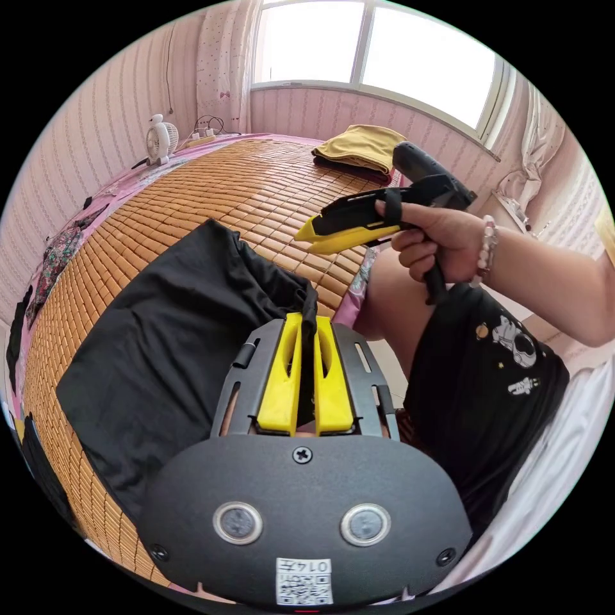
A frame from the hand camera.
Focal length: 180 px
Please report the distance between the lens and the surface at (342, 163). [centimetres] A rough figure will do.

41 cm.

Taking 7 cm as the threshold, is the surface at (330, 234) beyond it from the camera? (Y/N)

Y.

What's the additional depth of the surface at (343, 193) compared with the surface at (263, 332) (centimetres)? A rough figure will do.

The surface at (343, 193) is 28 cm farther back.

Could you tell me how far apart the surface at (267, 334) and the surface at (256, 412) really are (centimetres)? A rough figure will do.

The distance is about 5 cm.

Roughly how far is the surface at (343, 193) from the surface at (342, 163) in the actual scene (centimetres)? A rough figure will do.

Just about 15 cm.

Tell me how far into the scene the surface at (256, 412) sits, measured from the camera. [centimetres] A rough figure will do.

That's 6 cm.

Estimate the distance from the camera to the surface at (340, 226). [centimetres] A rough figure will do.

The camera is 16 cm from the surface at (340, 226).

